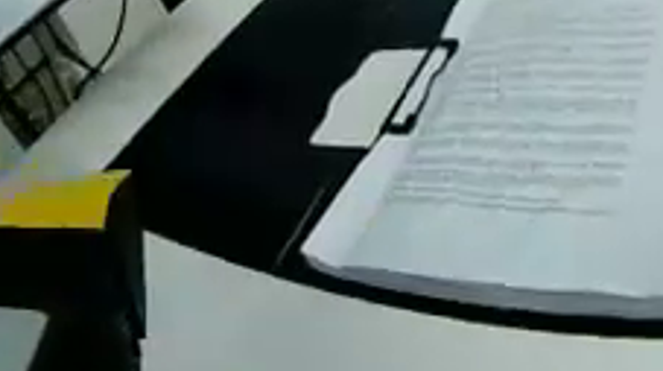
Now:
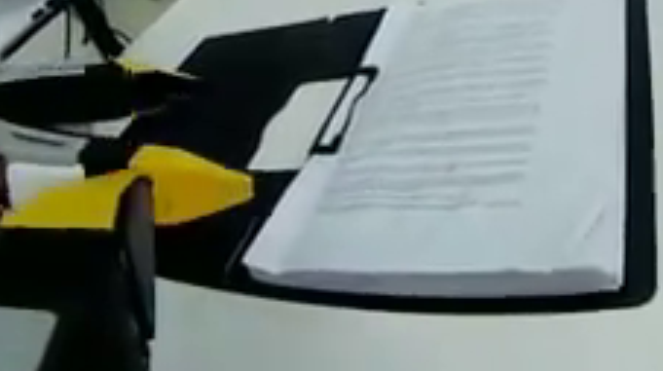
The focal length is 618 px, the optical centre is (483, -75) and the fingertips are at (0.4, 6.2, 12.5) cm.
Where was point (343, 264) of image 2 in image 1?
[411, 262]
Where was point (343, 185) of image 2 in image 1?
[415, 173]
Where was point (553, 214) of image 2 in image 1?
[647, 229]
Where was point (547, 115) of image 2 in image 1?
[644, 112]
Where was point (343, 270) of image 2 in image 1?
[411, 269]
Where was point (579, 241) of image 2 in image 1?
out of view
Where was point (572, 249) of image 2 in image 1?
out of view
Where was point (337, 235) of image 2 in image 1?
[407, 229]
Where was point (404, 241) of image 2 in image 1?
[481, 243]
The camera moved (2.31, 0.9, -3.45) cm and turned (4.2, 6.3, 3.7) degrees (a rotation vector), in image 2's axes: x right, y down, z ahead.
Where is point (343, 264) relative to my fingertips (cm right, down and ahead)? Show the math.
Same point in image 1: (411, 262)
Lens distortion: too large to triangulate
Depth ≈ 29.1 cm
Right of the camera ≈ -7.6 cm
Down from the camera ≈ 18.3 cm
Offset = (right, down, depth) - fingertips = (-7.6, 18.3, 29.1) - (0.4, 6.2, 12.5) = (-8.0, 12.1, 16.6) cm
Between the fingers? no
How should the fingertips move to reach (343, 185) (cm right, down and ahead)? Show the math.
Same point in image 1: (415, 173)
Lens distortion: too large to triangulate
Depth ≈ 35.5 cm
Right of the camera ≈ -8.8 cm
Down from the camera ≈ 16.3 cm
Offset = (right, down, depth) - fingertips = (-8.8, 16.3, 35.5) - (0.4, 6.2, 12.5) = (-9.2, 10.1, 23.0) cm
Between the fingers? no
